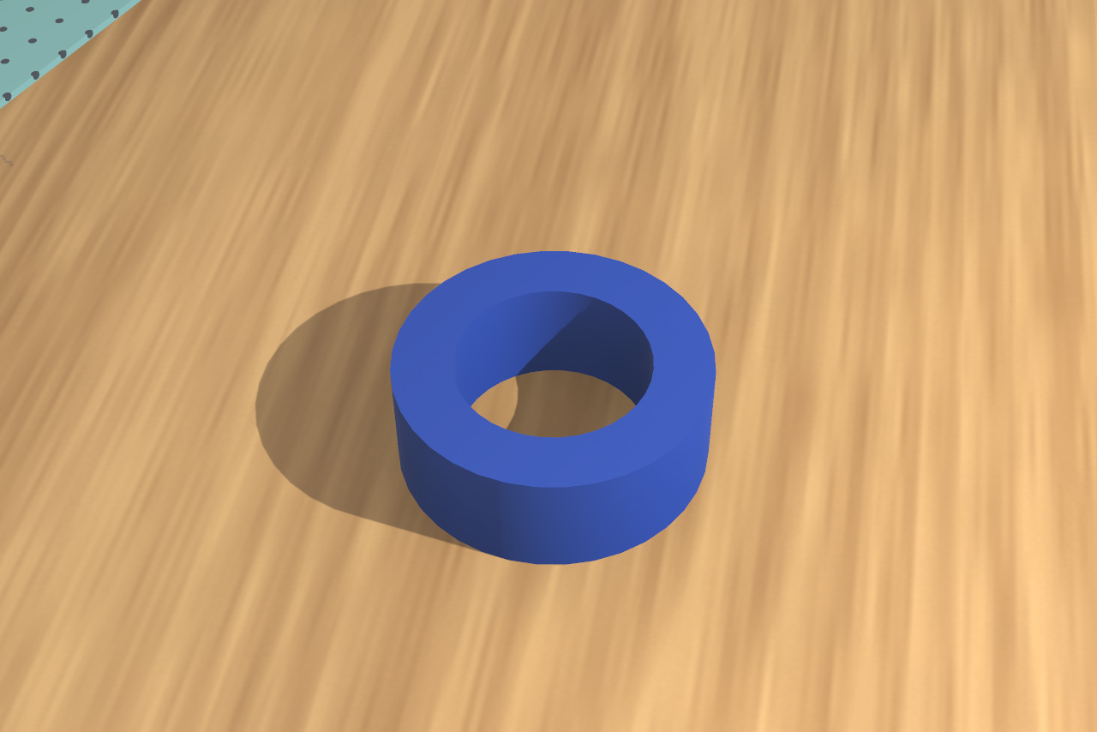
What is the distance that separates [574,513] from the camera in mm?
257

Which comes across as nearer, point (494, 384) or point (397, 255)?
point (494, 384)

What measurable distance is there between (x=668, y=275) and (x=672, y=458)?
2.38 inches

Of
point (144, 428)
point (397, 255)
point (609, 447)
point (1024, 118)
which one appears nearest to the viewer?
point (609, 447)

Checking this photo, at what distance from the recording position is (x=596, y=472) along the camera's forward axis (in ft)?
0.832

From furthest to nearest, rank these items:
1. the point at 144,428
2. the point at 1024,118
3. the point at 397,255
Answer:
the point at 1024,118 > the point at 397,255 > the point at 144,428

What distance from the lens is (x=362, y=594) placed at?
262 mm

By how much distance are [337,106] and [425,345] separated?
0.091 meters

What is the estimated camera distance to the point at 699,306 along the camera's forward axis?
305 mm

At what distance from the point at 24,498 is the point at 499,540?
78mm

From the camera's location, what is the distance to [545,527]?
25.9 centimetres

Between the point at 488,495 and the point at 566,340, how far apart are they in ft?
0.138

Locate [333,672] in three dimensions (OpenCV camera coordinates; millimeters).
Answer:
(-32, 45, 252)

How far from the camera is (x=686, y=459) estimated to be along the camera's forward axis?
263 millimetres

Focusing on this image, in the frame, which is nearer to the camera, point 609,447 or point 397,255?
point 609,447

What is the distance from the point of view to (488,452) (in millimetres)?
257

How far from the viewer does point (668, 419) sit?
26.1 cm

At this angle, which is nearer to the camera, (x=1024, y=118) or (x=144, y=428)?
(x=144, y=428)

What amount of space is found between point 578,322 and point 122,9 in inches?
5.71

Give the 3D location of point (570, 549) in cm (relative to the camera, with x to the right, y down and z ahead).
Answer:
(0.3, 2.8, 26.3)

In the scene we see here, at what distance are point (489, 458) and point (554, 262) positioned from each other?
0.044 meters

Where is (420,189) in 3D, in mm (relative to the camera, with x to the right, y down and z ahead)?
(-25, -34, 328)

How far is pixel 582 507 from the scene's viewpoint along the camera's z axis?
0.256 m
